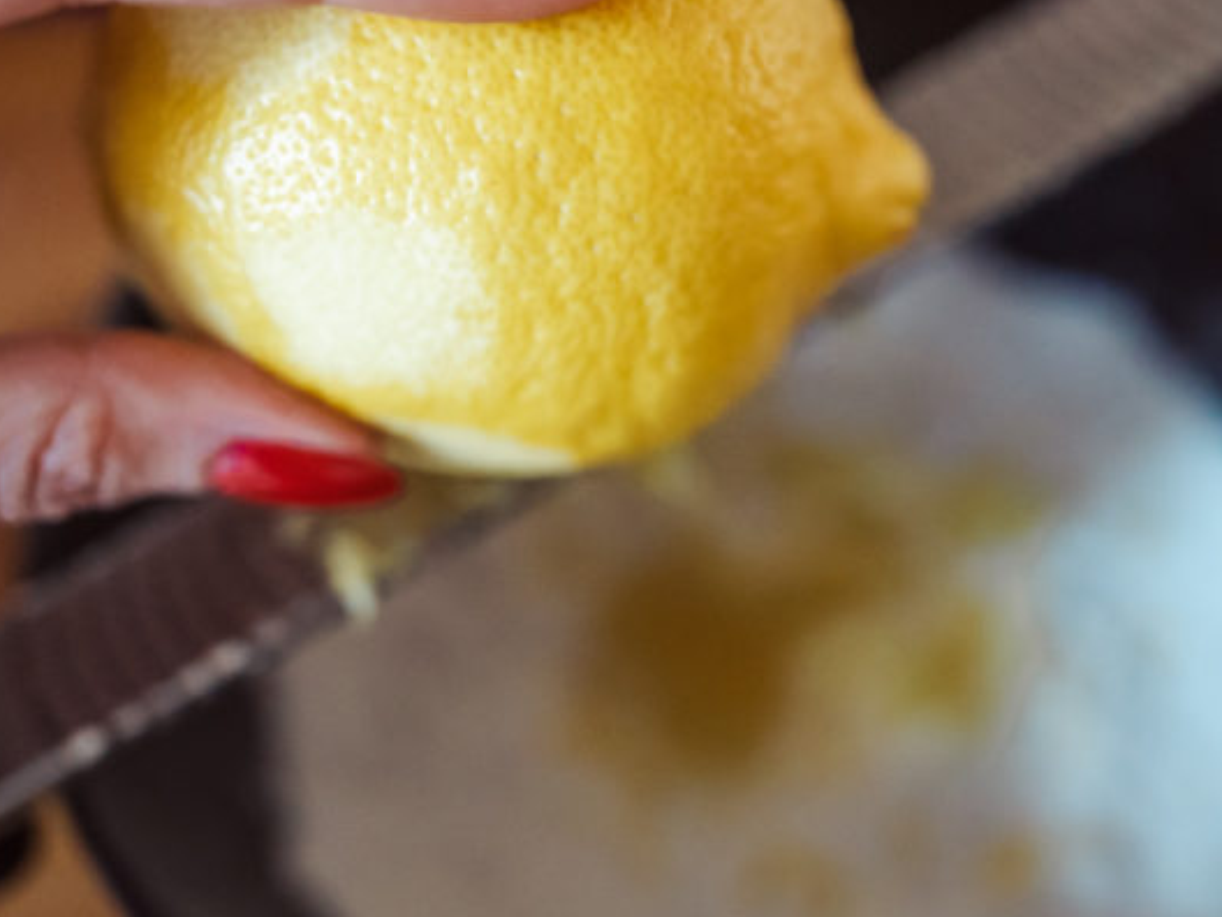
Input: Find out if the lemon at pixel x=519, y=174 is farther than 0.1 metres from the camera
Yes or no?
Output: Yes
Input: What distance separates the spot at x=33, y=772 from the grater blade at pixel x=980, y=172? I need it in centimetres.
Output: 12.7 centimetres
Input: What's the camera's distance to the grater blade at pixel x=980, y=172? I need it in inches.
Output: 10.8 inches
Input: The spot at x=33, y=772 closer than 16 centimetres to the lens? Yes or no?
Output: No
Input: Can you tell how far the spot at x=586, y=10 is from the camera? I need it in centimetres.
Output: 20.7 centimetres
